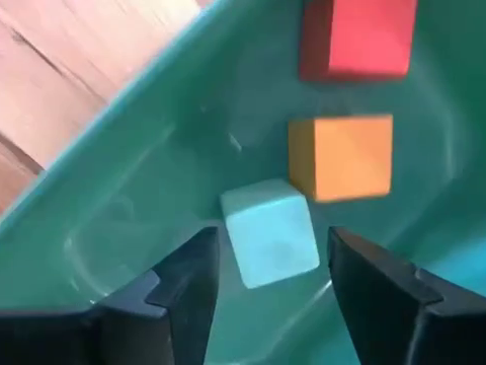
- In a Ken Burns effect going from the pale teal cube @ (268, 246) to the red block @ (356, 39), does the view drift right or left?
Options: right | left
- right
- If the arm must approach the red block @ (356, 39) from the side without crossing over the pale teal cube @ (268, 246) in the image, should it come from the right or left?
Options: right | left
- right
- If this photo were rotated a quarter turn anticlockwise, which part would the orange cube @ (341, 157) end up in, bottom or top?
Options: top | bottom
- top
